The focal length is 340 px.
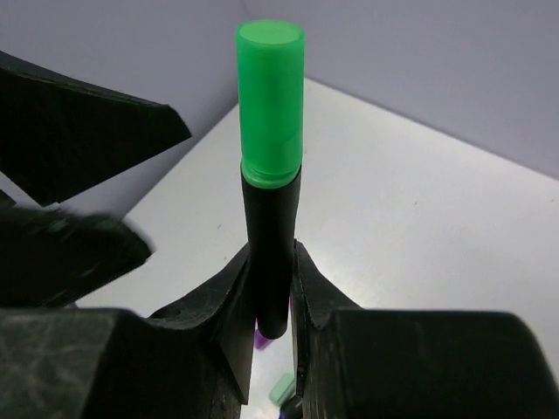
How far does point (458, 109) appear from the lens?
0.547 meters

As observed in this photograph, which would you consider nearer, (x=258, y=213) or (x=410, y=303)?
(x=258, y=213)

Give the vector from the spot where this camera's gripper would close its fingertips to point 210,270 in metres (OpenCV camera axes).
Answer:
(-0.133, 0.096, 0.479)

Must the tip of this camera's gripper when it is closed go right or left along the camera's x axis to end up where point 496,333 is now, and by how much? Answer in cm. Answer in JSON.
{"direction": "right", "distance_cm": 2.5}

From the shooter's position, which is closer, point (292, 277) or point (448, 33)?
point (292, 277)

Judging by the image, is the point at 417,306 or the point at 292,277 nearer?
the point at 292,277

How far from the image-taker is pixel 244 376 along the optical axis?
96mm

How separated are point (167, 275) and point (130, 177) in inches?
10.46

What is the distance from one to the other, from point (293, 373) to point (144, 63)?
63.0 cm

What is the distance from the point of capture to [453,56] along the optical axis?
47.8 centimetres

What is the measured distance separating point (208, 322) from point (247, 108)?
45 millimetres

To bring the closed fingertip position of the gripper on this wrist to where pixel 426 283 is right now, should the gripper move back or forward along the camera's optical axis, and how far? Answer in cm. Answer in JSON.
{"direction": "forward", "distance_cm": 35.2}

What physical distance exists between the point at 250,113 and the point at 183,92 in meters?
0.764

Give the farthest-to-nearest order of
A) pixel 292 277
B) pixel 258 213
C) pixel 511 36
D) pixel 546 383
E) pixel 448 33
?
1. pixel 448 33
2. pixel 511 36
3. pixel 292 277
4. pixel 258 213
5. pixel 546 383

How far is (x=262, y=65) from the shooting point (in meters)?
0.068

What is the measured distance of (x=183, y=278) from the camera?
2.094 feet

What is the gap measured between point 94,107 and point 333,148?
579 mm

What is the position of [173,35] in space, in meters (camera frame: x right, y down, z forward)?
(-0.228, -0.349, 0.689)

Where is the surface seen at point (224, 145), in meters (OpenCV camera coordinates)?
(-0.139, -0.141, 0.777)

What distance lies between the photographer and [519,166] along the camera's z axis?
541mm

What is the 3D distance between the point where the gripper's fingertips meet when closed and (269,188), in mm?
69

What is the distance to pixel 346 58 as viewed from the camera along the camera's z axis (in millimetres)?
650

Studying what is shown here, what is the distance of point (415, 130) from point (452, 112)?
0.267 feet

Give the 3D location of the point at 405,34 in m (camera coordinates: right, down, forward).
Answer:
(0.178, -0.259, 0.508)

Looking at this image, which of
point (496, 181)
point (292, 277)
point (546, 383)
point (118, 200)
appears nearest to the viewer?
point (546, 383)

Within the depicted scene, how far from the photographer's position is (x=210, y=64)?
2.554 feet

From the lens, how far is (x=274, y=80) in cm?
7.0
